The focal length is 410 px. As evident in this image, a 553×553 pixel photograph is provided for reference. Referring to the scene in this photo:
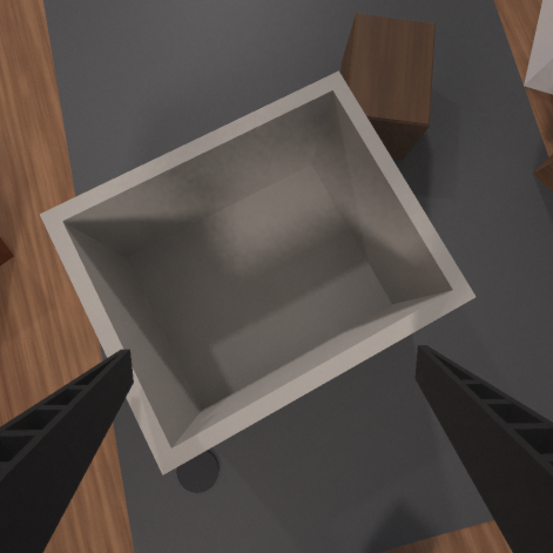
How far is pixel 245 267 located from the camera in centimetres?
23.8

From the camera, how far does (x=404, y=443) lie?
0.756 feet

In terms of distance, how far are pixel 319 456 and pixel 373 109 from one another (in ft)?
0.622

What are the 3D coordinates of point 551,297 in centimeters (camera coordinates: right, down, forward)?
(16.5, 1.3, 24.5)

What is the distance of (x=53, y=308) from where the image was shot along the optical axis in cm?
23.5

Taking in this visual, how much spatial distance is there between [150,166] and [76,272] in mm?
51

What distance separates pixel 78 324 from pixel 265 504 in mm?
145

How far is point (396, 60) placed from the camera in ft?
0.707

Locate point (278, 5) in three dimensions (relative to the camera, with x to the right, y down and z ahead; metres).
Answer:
(0.001, -0.180, 0.267)

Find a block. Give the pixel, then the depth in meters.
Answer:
(391, 76), 0.214 meters

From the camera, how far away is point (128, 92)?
0.834 feet

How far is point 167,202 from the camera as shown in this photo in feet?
0.636

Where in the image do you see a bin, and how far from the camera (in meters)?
(254, 265), 0.238 meters

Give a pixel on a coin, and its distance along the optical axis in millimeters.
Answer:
[199, 472], 222 millimeters

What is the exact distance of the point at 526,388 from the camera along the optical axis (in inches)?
9.33

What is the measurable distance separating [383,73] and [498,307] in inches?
5.90

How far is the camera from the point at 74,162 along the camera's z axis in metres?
0.247
